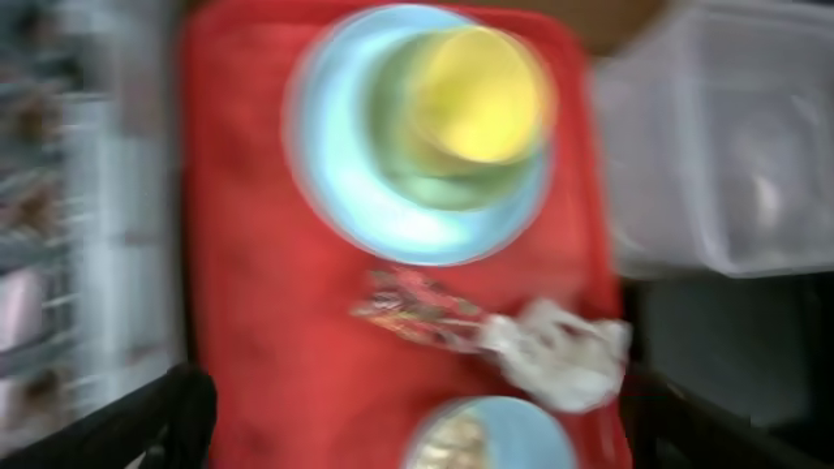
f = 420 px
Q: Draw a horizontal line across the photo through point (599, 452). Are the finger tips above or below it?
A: above
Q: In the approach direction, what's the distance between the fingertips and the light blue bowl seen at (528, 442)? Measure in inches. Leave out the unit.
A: 5.5
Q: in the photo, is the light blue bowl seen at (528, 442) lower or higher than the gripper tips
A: lower
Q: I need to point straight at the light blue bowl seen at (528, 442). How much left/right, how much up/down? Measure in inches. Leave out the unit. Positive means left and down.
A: (-3.2, 7.8)
